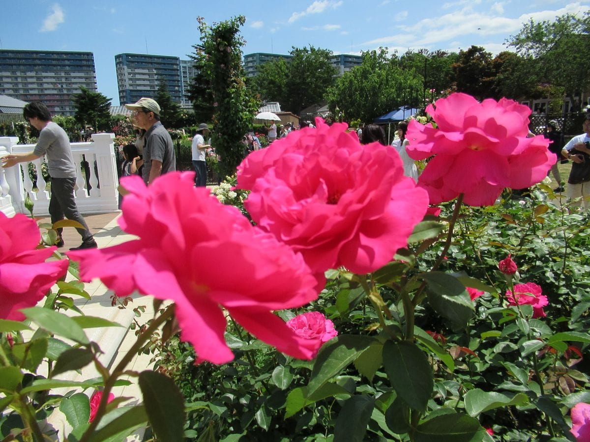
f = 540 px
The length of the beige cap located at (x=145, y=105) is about 0.28 metres.
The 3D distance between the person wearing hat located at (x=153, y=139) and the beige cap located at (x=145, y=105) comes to 0.37 metres.
